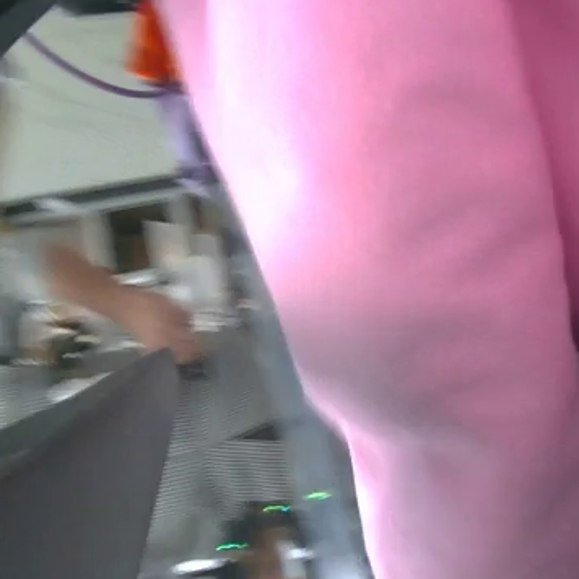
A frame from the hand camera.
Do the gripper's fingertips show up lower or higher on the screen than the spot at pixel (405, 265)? lower
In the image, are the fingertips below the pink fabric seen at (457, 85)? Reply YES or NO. YES
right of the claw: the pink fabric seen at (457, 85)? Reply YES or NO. YES
